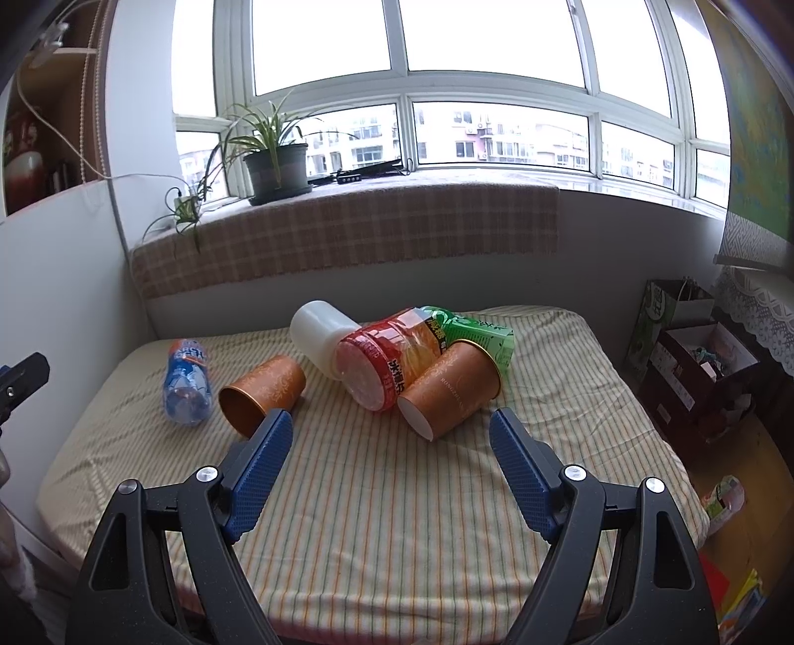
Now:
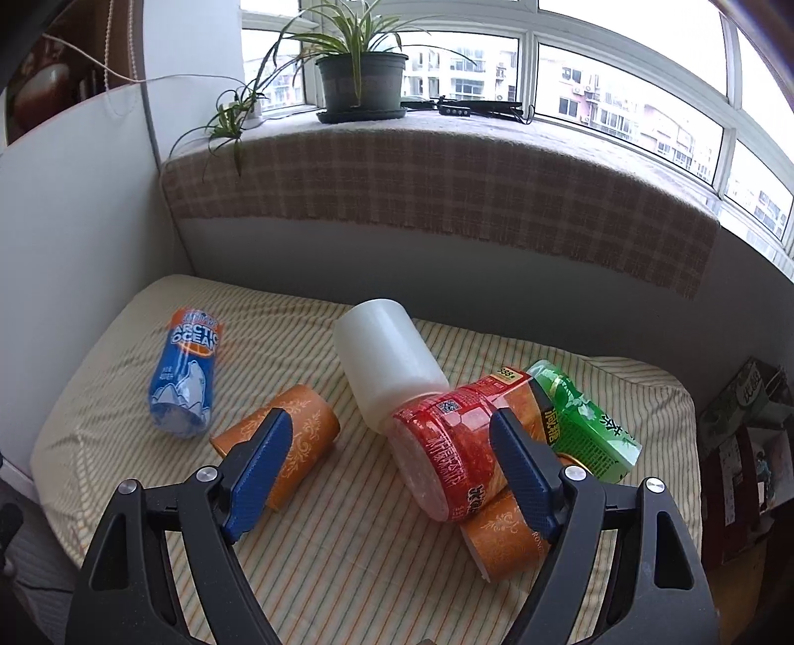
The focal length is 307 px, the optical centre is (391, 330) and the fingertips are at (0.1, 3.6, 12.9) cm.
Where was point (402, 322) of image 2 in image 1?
[332, 309]
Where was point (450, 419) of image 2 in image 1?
[373, 334]
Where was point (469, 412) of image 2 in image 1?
[384, 330]
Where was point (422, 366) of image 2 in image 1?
[350, 324]
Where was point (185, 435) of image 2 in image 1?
[194, 422]
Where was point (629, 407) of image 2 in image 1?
[516, 328]
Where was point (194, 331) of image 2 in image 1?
[191, 351]
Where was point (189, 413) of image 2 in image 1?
[198, 394]
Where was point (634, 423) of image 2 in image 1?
[521, 335]
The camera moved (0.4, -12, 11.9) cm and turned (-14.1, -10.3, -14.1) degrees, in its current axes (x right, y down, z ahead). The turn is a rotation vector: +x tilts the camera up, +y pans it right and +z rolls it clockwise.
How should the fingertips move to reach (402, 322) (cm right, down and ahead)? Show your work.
In image 1: (332, 309)
Lens distortion: small
With the camera's turn undone = (332, 309) rotated by (14.1, 10.3, 14.1) degrees = (403, 224)
Shift in y = 224 - 322 = -98 px
Pixels from centre = 224 - 330 = -106 px
Depth = (focal length · move down - pixels from centre · move ahead) / shift = (307 · (-12) - (-106) · 11.9) / (-98) = (-3684 - (-1261.4)) / (-98) = -2422.6 / (-98) = 24.7 cm
Right of the camera = (x - centre x) · depth / focal length = (402 - 391) · 24.7 / 307 = 0.9 cm
Down from the camera = (y - centre y) · depth / focal length = (322 - 330) · 24.7 / 307 = -0.6 cm
From the fingertips = (right, down, depth) - fingertips = (0.9, -0.6, 24.7) - (0.1, 3.6, 12.9) = (0.8, -4.2, 11.8) cm
Would closing now pinch that exact spot? no
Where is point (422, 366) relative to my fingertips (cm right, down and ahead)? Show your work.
In image 1: (350, 324)
Lens distortion: small
With the camera's turn undone = (350, 324) rotated by (14.1, 10.3, 14.1) degrees = (417, 244)
Shift in y = 244 - 366 = -122 px
Pixels from centre = 244 - 330 = -86 px
Depth = (focal length · move down - pixels from centre · move ahead) / shift = (307 · (-12) - (-86) · 11.9) / (-122) = (-3684 - (-1023.4)) / (-122) = -2660.6 / (-122) = 21.8 cm
Right of the camera = (x - centre x) · depth / focal length = (422 - 391) · 21.8 / 307 = 2.2 cm
Down from the camera = (y - centre y) · depth / focal length = (366 - 330) · 21.8 / 307 = 2.6 cm
From the fingertips = (right, down, depth) - fingertips = (2.2, 2.6, 21.8) - (0.1, 3.6, 12.9) = (2.1, -1.0, 8.9) cm
Would closing now pinch that exact spot? no
